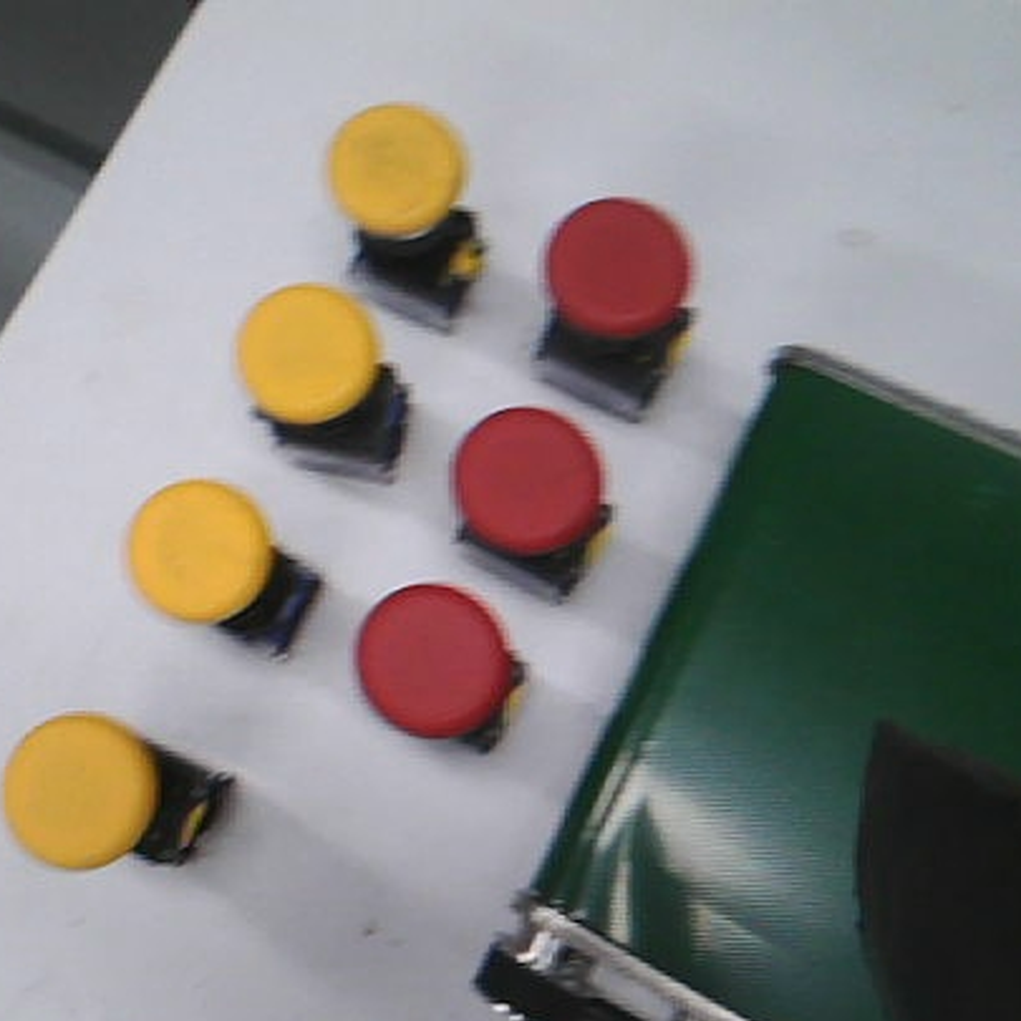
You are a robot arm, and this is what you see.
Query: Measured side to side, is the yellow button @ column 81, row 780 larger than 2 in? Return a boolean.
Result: false
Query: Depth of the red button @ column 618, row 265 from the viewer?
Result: 12.3 in
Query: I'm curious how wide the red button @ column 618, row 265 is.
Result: 1.4 in
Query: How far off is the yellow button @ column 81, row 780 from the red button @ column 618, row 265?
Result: 7.2 in
